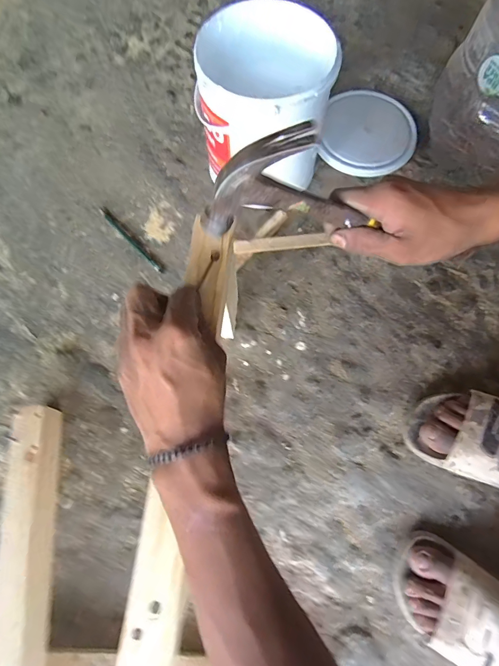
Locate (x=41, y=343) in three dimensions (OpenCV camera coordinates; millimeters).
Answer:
(-301, 15, 546)

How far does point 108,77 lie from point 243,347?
1.806ft

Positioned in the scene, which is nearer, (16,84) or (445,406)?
(445,406)

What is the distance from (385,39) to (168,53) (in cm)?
41.3

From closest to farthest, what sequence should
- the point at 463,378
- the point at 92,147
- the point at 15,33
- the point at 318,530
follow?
the point at 318,530
the point at 463,378
the point at 92,147
the point at 15,33

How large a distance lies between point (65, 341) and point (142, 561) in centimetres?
35.8

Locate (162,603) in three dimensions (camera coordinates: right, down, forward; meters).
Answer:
(-0.064, 0.200, 0.280)

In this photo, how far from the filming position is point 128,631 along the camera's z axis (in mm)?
274

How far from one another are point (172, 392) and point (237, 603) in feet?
0.449

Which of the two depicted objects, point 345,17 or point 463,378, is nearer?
point 463,378

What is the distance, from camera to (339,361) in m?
0.544

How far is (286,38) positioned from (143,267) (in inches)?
14.63

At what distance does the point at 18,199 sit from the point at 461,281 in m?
0.706

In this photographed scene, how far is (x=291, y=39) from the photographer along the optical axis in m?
0.510

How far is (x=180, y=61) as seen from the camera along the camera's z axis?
69.8 centimetres

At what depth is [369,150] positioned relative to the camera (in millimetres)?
631

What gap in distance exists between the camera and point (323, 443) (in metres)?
0.510

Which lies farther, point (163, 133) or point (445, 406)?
point (163, 133)

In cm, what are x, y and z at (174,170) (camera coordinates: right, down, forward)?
(-12.5, -27.0, 62.9)

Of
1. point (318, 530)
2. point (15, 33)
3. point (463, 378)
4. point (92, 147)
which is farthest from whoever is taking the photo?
point (15, 33)

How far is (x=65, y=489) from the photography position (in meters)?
0.495

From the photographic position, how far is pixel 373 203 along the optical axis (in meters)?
0.300

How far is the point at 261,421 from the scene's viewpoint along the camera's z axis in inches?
20.33
